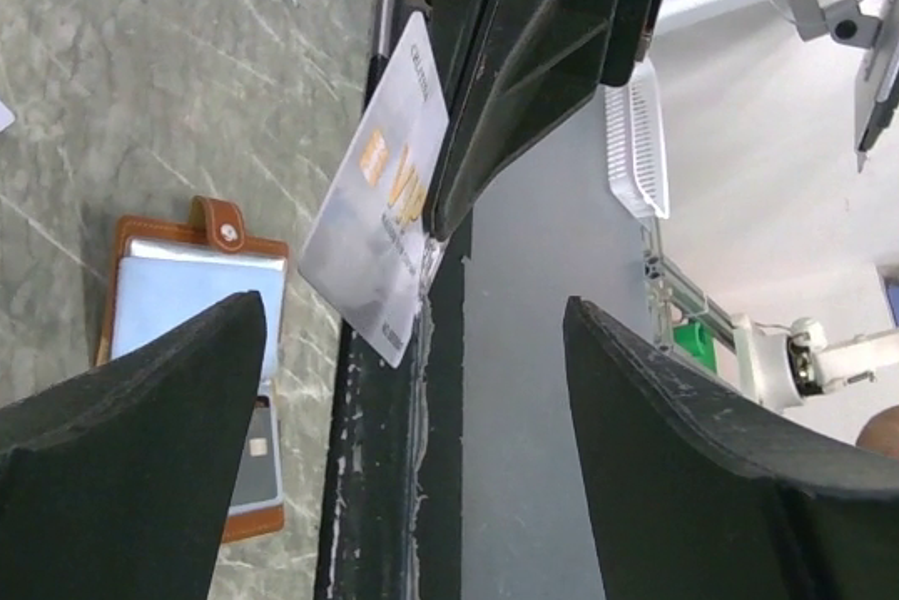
Does the right half of the photo contain less or more of the card holder at 164,268 than the left half?
A) less
B) more
-> A
Which edge of the photo, left or right, is the card holder at 164,268 nearer to?
A) right
B) left
-> B
